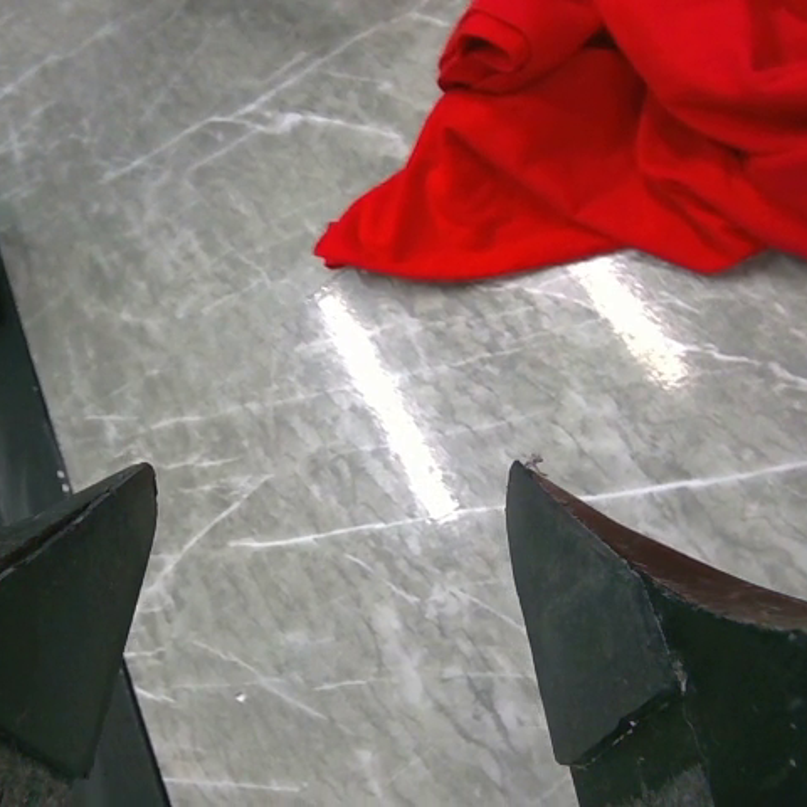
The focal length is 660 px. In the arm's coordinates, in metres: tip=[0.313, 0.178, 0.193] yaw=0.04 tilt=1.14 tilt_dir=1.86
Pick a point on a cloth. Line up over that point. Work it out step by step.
Cloth: at (695, 133)
Spot straight below the gripper: (526, 510)
Gap right in the picture ≈ 0.085 m
Gap up in the picture ≈ 0.149 m
Picture right, in the arm's axes = (cos(yaw), sin(yaw)) = (cos(0.04), sin(0.04)) = (0.999, 0.040)
Picture up, in the arm's axes = (-sin(yaw), cos(yaw)) = (-0.040, 0.999)
Move = gap right * picture right + gap up * picture up = 0.085 * (0.999, 0.040) + 0.149 * (-0.040, 0.999) = (0.079, 0.152) m
New position = tip + move = (0.313, 0.178) + (0.079, 0.152) = (0.392, 0.330) m
Length of the move = sqrt(0.079^2 + 0.152^2) = 0.171 m
Already lined up (within 0.02 m)? 0.171 >= 0.02, so no
